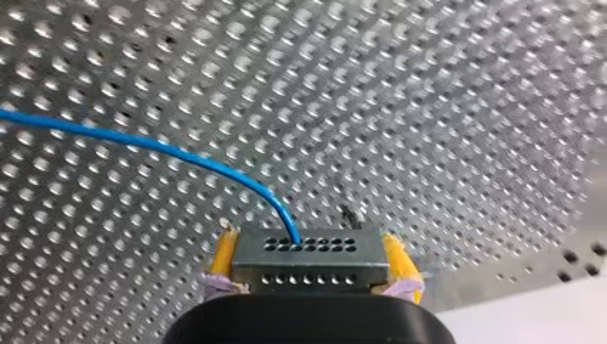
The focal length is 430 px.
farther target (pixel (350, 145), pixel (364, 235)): Pixel (350, 145).
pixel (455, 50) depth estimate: 28.0 centimetres.
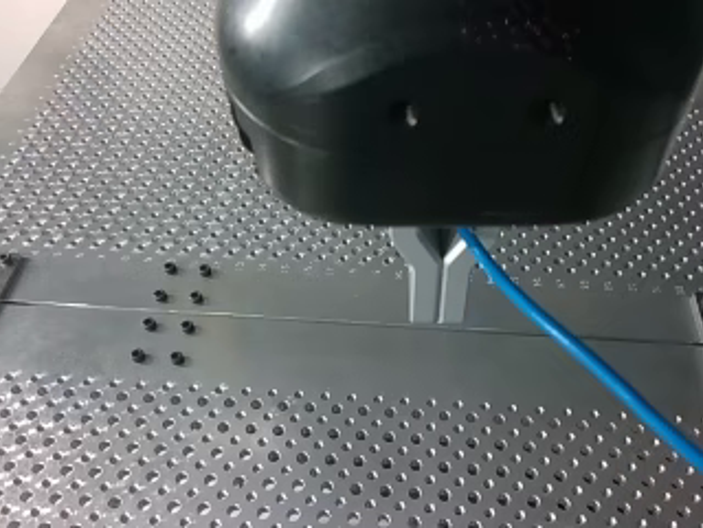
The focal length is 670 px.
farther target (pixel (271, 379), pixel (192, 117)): Pixel (192, 117).
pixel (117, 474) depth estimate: 46.5 centimetres.
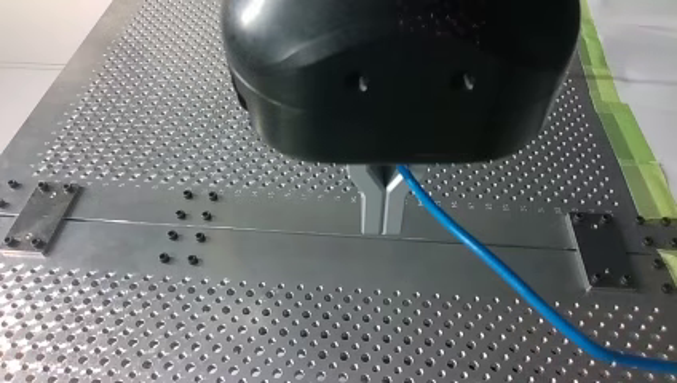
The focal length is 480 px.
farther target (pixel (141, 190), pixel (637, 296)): Pixel (141, 190).
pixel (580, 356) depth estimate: 45.8 centimetres.
